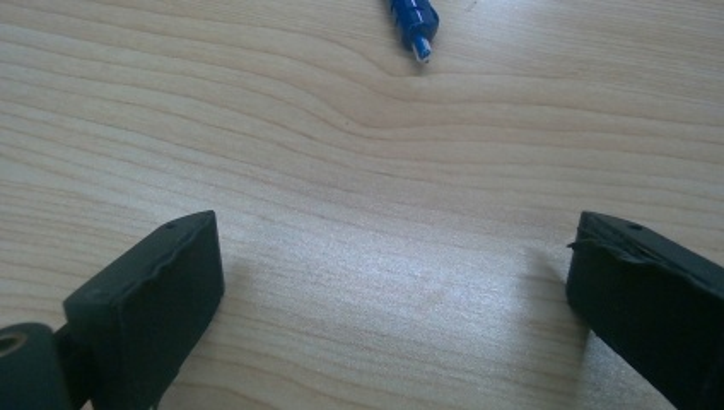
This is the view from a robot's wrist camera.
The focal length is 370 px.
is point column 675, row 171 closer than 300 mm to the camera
yep
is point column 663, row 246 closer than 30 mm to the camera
nope
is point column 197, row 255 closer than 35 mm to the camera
nope
